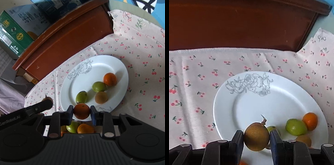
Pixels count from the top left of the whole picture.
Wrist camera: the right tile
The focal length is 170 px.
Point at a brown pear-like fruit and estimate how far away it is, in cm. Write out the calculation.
Pixel: (256, 137)
Edges: (246, 146), (267, 128)
Apparent size = √((267 − 246)² + (146 − 128)²) = 28 px
Actual size ≈ 2.4 cm
Distance = focal length × actual size ÷ apparent size = 170 × 2.4 ÷ 28 = 14.6 cm
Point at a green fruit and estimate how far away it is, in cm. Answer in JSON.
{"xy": [295, 127], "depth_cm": 25.6}
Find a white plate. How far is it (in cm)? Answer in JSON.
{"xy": [253, 101], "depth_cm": 29.1}
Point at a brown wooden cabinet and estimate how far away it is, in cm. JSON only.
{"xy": [212, 19], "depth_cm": 29.5}
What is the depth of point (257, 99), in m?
0.297
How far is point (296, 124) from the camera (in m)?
0.257
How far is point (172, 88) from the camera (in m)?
0.258
